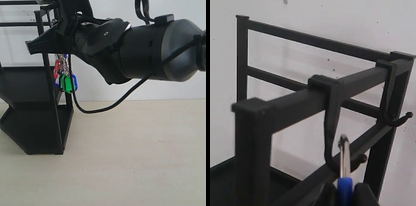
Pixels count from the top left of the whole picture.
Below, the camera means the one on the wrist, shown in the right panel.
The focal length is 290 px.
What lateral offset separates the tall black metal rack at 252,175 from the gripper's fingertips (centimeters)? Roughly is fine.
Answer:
Looks like 3 cm left.
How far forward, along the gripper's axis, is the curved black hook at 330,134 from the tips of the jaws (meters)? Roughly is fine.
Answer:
About 0.04 m, forward only.
